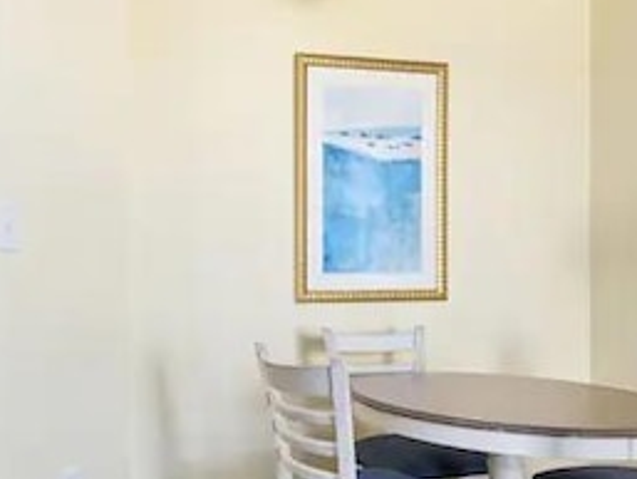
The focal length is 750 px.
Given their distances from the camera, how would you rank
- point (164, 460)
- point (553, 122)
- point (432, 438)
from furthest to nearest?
point (553, 122)
point (164, 460)
point (432, 438)

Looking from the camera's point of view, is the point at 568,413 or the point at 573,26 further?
the point at 573,26

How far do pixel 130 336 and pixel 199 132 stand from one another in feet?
2.73

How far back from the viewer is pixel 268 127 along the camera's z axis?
9.82 ft

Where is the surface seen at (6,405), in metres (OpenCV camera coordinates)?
(-0.82, 0.44, 1.84)

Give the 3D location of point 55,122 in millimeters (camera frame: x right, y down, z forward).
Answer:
(-763, -344, 2103)

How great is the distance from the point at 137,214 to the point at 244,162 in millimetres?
478

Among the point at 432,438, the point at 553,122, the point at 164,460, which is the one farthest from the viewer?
the point at 553,122

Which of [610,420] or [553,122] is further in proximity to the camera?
[553,122]

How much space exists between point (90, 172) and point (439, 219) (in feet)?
5.20

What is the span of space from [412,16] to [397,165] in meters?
0.62

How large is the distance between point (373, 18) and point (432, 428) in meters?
1.88

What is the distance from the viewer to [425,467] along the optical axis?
241 centimetres

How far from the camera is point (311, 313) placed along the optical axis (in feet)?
9.99

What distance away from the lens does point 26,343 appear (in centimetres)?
194

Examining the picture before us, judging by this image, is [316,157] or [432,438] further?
[316,157]

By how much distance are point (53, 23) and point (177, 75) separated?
0.75 meters

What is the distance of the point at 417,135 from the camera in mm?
3295

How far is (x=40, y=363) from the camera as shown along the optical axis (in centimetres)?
199

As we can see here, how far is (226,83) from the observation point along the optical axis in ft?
9.55

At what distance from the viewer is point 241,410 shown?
2.89 m

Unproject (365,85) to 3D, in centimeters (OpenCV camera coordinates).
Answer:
(16, -61, 319)

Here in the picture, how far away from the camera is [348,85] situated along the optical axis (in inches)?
124
